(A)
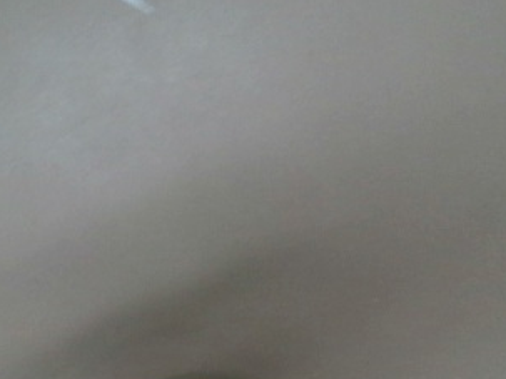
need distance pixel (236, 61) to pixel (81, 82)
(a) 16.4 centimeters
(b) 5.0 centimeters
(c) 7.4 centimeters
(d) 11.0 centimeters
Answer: d
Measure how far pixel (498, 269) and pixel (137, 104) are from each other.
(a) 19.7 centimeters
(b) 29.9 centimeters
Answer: b
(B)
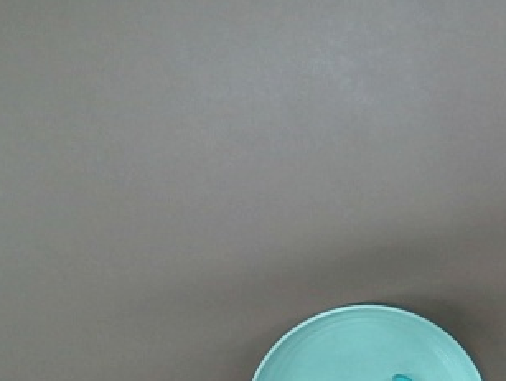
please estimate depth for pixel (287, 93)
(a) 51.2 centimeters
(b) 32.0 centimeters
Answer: a
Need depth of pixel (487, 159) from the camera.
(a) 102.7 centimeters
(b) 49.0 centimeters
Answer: b
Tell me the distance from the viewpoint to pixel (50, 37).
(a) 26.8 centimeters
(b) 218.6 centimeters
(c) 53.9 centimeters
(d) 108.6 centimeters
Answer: c
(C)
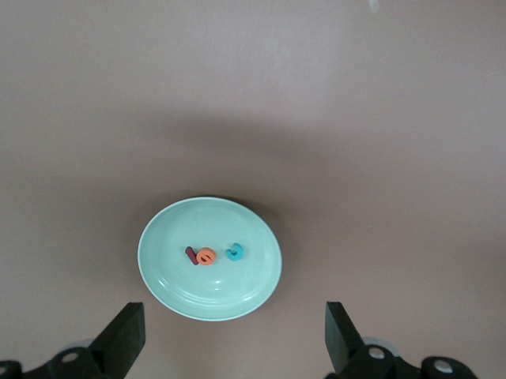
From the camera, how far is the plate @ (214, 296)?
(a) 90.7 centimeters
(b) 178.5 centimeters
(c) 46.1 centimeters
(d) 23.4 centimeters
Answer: c
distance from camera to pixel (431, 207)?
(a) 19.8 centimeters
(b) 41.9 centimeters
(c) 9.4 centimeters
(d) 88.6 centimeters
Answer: b
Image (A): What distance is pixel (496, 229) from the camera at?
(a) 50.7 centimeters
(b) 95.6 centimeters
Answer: a
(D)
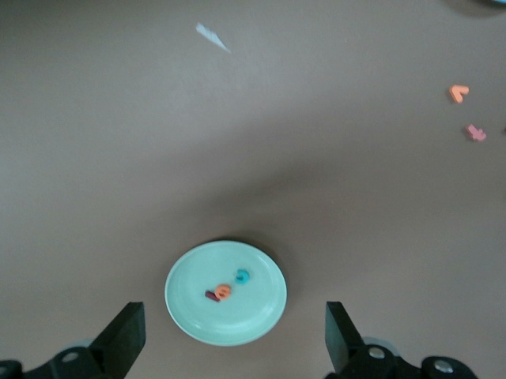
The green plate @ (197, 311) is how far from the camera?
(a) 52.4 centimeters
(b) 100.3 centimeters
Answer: a
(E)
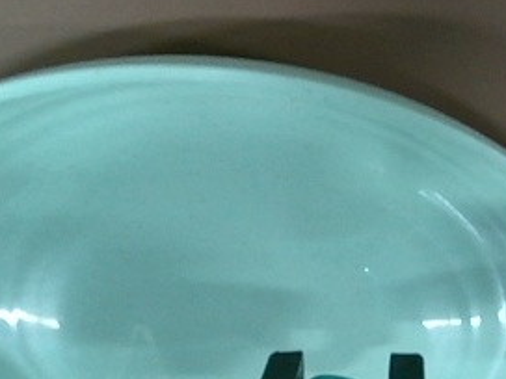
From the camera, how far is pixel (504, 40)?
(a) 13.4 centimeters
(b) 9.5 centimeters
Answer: a
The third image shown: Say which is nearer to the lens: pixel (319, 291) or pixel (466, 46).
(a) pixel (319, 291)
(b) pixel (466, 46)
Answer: b
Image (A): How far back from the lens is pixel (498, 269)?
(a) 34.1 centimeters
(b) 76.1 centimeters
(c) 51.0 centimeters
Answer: c
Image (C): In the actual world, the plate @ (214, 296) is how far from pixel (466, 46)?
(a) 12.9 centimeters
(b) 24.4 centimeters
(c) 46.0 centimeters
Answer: c
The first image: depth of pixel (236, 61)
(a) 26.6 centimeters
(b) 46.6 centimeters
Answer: b
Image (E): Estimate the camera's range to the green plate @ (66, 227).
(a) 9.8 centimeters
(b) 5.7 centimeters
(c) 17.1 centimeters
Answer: c
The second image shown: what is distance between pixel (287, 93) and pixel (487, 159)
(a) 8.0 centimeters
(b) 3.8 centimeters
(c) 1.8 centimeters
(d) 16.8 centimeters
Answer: d
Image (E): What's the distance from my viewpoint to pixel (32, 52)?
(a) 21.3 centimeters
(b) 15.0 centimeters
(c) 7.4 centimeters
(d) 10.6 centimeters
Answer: b
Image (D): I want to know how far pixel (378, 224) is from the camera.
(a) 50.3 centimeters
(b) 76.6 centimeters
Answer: a
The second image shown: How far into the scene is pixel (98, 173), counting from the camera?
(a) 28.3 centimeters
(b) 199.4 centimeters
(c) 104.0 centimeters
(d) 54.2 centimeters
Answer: d
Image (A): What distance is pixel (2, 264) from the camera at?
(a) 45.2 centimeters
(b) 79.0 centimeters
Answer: a
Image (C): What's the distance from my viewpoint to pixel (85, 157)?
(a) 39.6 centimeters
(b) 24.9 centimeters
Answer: a
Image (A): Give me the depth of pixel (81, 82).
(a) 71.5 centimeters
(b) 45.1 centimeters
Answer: b
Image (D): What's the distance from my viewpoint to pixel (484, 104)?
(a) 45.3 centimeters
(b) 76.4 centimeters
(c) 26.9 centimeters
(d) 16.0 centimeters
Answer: a
